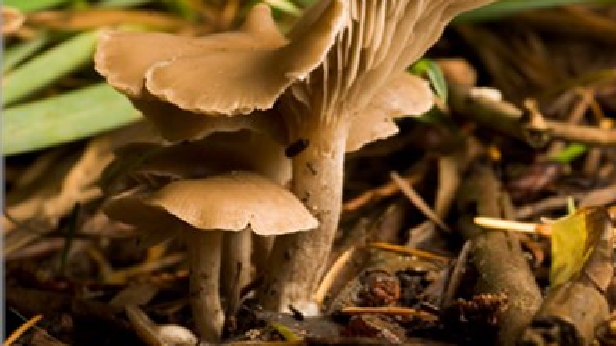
<question>If you stretched a string from the twig at pixel <574, 133> straight to the large mushroom at pixel <336, 66>, how long would it be?
1. 0.06 m
2. 0.24 m
3. 0.10 m
4. 0.15 m</question>
<answer>1</answer>
<question>How far does the camera sit from the mushroom stem at pixel <314, 243>?
1. 0.44 m
2. 0.21 m
3. 1.93 m
4. 0.92 m</question>
<answer>2</answer>
<question>How far back from the lens is the large mushroom at pixel <336, 66>?
1. 0.20 m
2. 0.13 m
3. 0.09 m</question>
<answer>1</answer>
